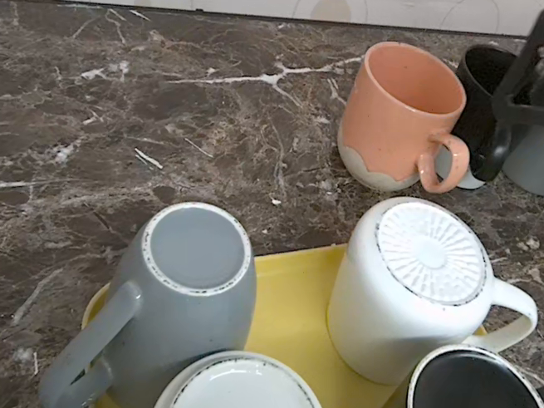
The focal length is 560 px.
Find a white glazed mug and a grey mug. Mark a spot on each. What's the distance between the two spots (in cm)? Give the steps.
White glazed mug: at (416, 291), depth ~ 31.5 cm
Grey mug: at (183, 287), depth ~ 25.3 cm
Offset in the image plane ~ 11.5 cm
Depth offset = 31.5 - 25.3 = 6.2 cm
Straight-line distance = sqrt(offset in the image plane**2 + depth offset**2) = sqrt(11.5**2 + 6.2**2) = 13.1 cm
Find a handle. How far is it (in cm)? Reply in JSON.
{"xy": [73, 384], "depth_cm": 26.7}
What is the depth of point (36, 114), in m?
0.426
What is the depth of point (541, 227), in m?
0.537
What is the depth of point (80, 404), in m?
0.281
